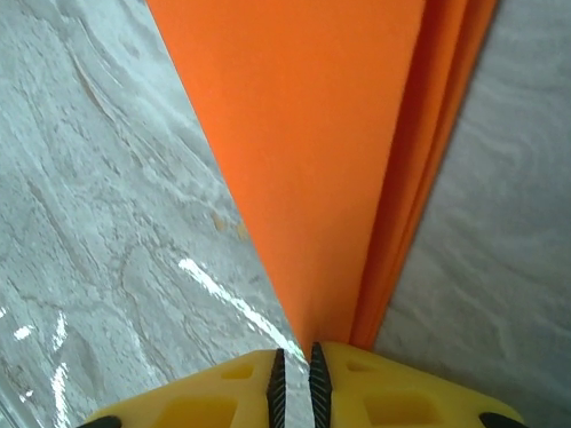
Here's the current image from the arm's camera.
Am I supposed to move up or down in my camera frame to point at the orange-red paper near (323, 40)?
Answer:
up
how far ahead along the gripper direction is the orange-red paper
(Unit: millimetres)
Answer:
10
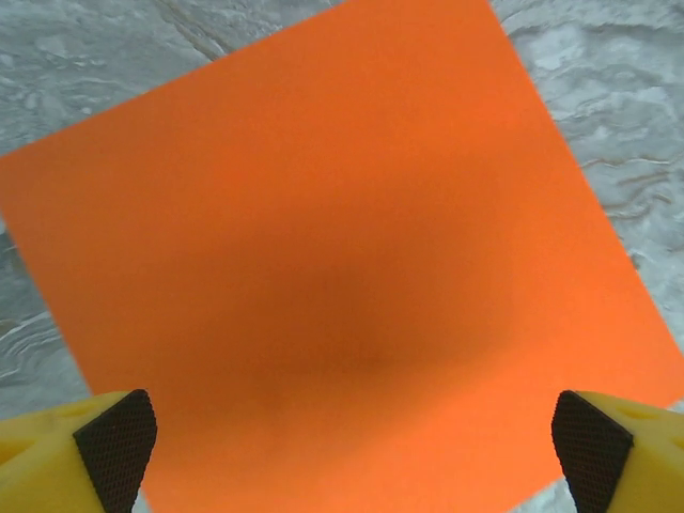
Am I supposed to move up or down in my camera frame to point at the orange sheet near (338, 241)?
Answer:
up
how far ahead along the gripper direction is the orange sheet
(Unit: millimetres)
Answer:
67
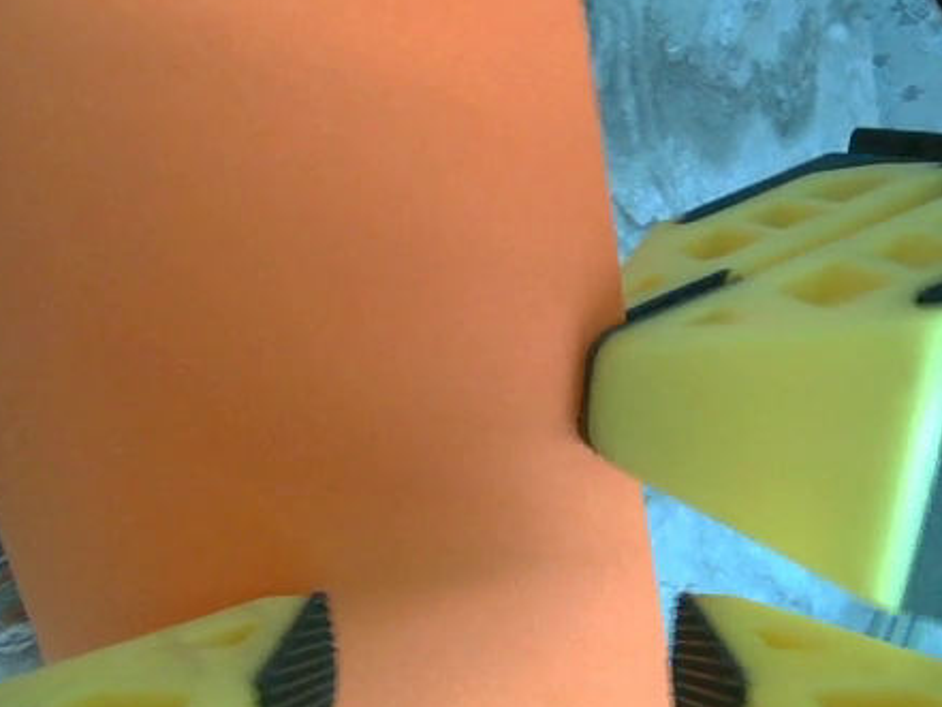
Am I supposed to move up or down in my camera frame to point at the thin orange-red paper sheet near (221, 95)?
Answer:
up
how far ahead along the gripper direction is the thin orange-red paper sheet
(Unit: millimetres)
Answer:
14
